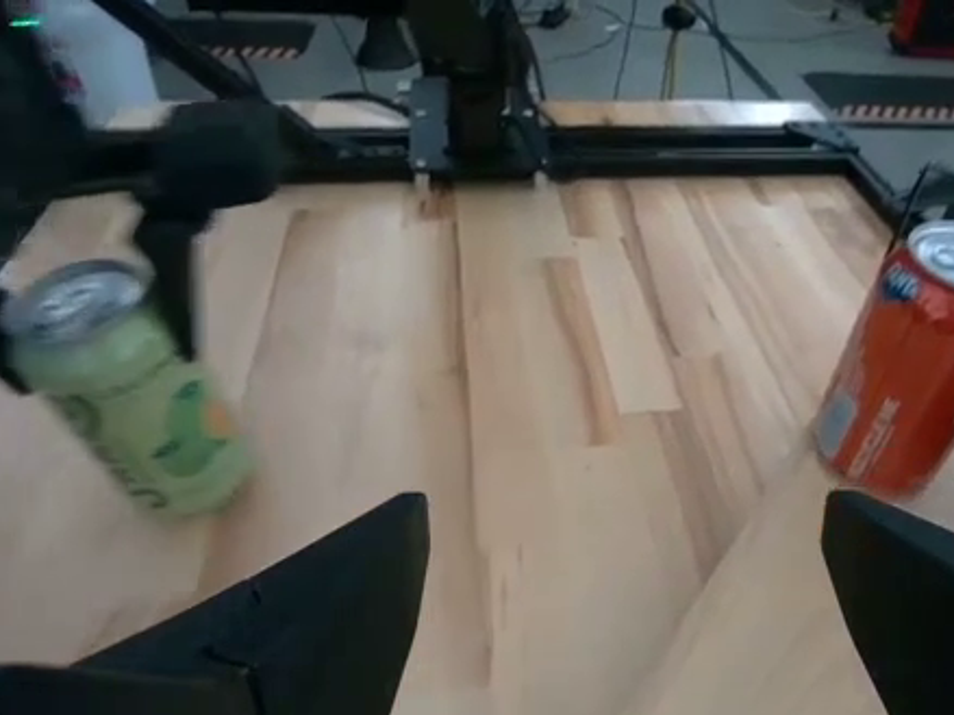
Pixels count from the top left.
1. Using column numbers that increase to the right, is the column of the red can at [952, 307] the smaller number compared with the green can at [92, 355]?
no
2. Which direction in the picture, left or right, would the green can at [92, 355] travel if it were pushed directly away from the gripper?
left
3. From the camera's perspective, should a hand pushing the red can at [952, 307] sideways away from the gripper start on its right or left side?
left
